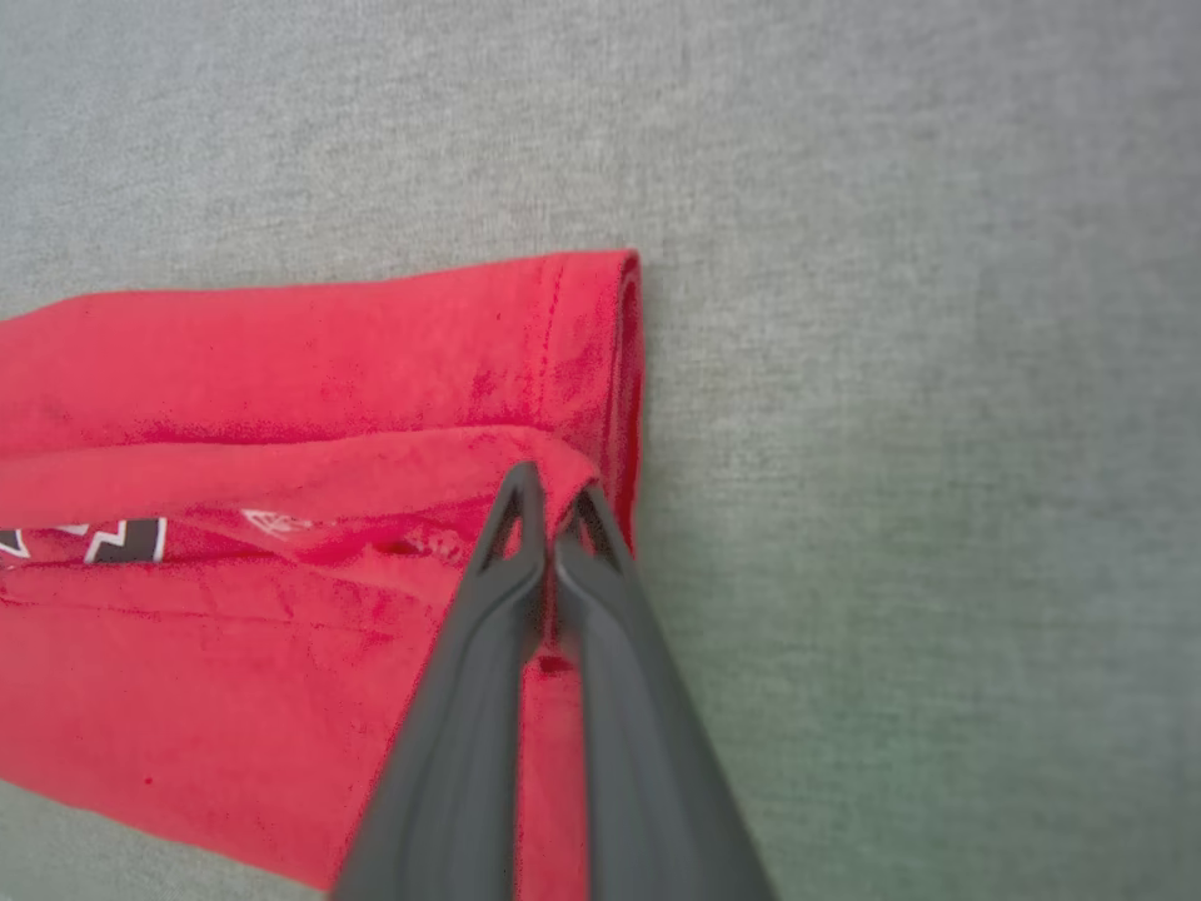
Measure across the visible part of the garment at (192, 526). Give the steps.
True span ≈ 14.3 cm
Edge pixels: (175, 291), (216, 849)
Apparent span = √((216 − 175)² + (849 − 291)²) = 560 px
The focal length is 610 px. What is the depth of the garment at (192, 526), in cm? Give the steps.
Depth = focal length × true span ÷ apparent span = 610 × 14.3 ÷ 560 = 15.6 cm
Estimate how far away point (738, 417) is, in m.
0.119
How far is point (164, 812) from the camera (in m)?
0.154
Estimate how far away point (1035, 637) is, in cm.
10.0
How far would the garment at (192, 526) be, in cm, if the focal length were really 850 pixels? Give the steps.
Depth = focal length × true span ÷ apparent span = 850 × 14.3 ÷ 560 = 21.7 cm
